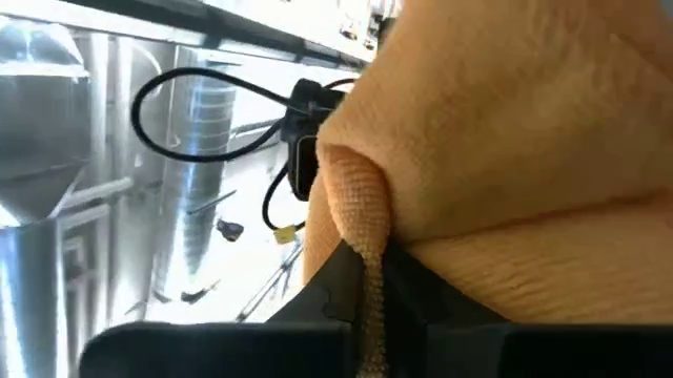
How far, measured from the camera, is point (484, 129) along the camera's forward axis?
85 mm

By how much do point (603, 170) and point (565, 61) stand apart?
29mm

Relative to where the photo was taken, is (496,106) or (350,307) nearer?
(350,307)

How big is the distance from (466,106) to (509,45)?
16 millimetres

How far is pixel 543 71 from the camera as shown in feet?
0.26

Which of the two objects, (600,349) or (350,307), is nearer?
(600,349)

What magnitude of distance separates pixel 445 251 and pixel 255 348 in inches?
2.60

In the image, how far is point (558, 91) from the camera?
0.08 metres

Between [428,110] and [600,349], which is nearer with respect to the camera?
[600,349]

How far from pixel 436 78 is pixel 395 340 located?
2.50 inches

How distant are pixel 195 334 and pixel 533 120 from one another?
0.09m

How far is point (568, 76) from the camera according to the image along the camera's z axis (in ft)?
0.25

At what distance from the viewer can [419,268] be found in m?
0.08

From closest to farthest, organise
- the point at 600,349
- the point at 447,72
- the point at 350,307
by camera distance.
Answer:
the point at 600,349 < the point at 350,307 < the point at 447,72

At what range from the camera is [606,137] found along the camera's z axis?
7.9cm

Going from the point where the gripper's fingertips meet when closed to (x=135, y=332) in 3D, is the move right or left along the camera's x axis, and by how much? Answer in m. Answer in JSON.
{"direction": "left", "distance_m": 0.031}

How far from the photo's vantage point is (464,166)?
3.41 inches

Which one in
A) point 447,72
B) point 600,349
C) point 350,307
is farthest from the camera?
point 447,72

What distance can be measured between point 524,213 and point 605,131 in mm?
26

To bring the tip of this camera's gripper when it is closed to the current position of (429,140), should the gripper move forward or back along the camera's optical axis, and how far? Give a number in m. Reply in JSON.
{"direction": "back", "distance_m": 0.023}

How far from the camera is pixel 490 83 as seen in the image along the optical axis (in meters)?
0.08

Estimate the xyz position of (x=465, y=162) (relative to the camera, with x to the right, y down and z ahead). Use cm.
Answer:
(3.2, -0.8, 8.6)

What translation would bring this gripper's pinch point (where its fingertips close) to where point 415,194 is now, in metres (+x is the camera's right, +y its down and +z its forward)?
(0.010, -0.018, -0.021)

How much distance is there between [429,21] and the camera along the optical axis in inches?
3.30

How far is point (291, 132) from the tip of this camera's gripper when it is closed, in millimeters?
147

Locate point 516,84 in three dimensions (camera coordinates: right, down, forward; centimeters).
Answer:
(4.3, -2.6, 8.2)

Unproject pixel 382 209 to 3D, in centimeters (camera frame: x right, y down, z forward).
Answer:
(1.1, 0.5, 9.0)
